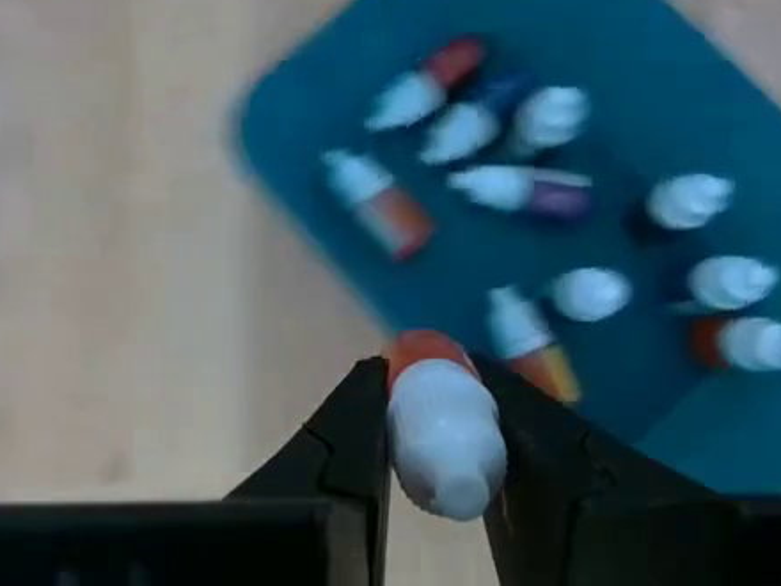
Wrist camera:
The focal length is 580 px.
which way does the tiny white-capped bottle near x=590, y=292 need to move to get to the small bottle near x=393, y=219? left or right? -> Left
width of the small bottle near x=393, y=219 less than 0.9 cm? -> No
